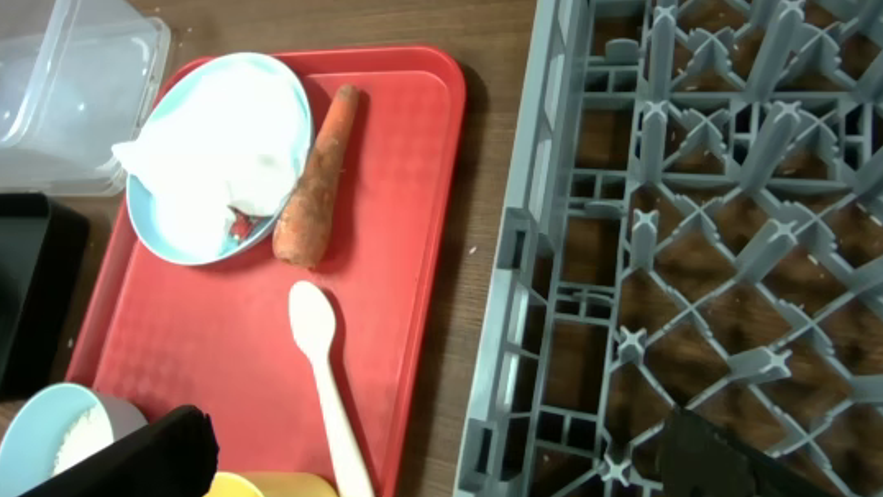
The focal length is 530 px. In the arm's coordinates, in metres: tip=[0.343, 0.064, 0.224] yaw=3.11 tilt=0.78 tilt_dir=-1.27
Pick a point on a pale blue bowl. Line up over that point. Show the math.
Pale blue bowl: pixel (140, 200)
Going straight down, the gripper lands at: (558, 414)
Error right in the picture ~ -0.340 m
Error up in the picture ~ 0.169 m
Picture right, in the arm's axes = (cos(yaw), sin(yaw)) = (cos(3.11), sin(3.11)) = (-1.000, 0.032)
Picture up, in the arm's axes = (-sin(yaw), cos(yaw)) = (-0.032, -1.000)
Move = error right * picture right + error up * picture up = -0.340 * (-1.000, 0.032) + 0.169 * (-0.032, -1.000) = (0.335, -0.180) m
Goal = tip + move = (0.343, 0.064) + (0.335, -0.180) = (0.678, -0.116) m
Distance to move = sqrt(0.335**2 + (-0.180)**2) = 0.380 m
Lined up before moving (within 0.02 m)? 0.380 >= 0.02, so no
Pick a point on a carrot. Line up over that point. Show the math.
Carrot: pixel (304, 222)
Going straight down, the gripper lands at: (558, 414)
Error right in the picture ~ -0.162 m
Error up in the picture ~ 0.124 m
Picture right, in the arm's axes = (cos(yaw), sin(yaw)) = (cos(3.11), sin(3.11)) = (-1.000, 0.032)
Picture up, in the arm's axes = (-sin(yaw), cos(yaw)) = (-0.032, -1.000)
Move = error right * picture right + error up * picture up = -0.162 * (-1.000, 0.032) + 0.124 * (-0.032, -1.000) = (0.158, -0.129) m
Goal = tip + move = (0.343, 0.064) + (0.158, -0.129) = (0.501, -0.065) m
Distance to move = sqrt(0.158**2 + (-0.129)**2) = 0.204 m
Lined up before moving (within 0.02 m)? 0.204 >= 0.02, so no
